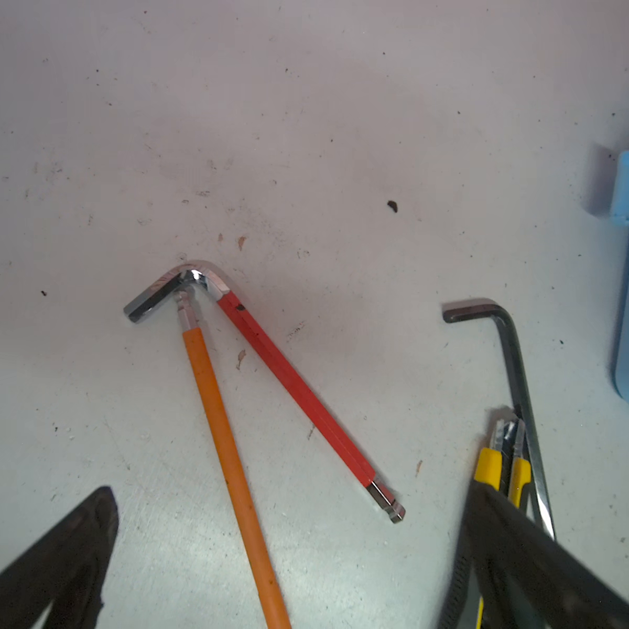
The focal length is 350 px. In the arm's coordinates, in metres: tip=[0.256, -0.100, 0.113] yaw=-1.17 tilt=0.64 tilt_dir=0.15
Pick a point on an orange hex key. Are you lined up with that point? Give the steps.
Orange hex key: at (217, 414)
Where the gripper would land, going straight down: (250, 437)
Error right in the image ≈ -0.018 m
Error up in the image ≈ 0.013 m
Image right, in the arm's axes = (cos(yaw), sin(yaw)) = (cos(-1.17), sin(-1.17)) = (0.390, -0.921)
Image up, in the arm's axes = (-sin(yaw), cos(yaw)) = (0.921, 0.390)
Move = error right × image right + error up × image up = -0.018 × (0.390, -0.921) + 0.013 × (0.921, 0.390) = (0.005, 0.022) m
Goal = tip + move = (0.256, -0.100) + (0.005, 0.022) = (0.261, -0.078) m
Distance to move = √(0.005² + 0.022²) = 0.023 m
Lined up (within 0.02 m)? 0.023 ≥ 0.02, so no
